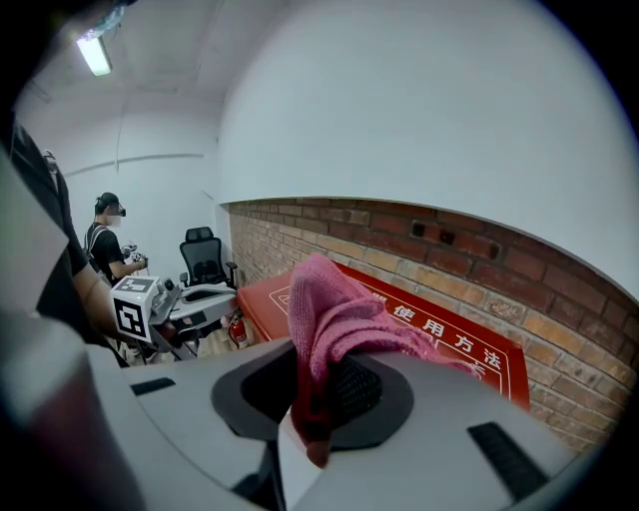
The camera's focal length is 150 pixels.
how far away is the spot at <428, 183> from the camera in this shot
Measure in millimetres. 217 mm.
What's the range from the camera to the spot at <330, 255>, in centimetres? 62.5 cm.
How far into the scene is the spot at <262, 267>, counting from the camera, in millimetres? 1252 mm.
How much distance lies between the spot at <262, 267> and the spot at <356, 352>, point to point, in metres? 1.275 m.
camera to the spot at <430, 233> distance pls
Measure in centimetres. 33.5 cm.
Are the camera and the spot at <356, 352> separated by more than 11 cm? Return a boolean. False
